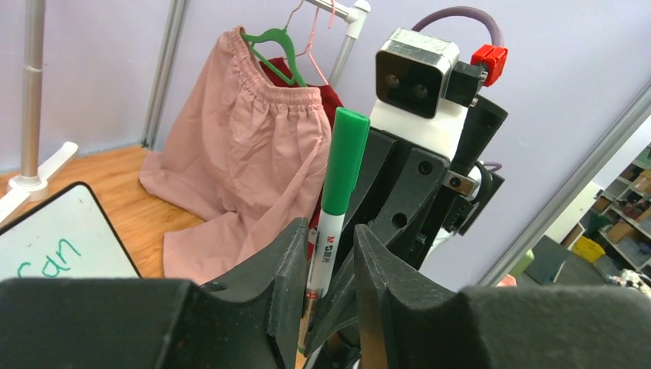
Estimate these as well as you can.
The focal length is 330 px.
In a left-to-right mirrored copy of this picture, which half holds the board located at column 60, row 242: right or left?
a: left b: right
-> b
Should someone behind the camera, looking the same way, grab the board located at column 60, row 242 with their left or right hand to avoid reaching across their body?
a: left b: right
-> a
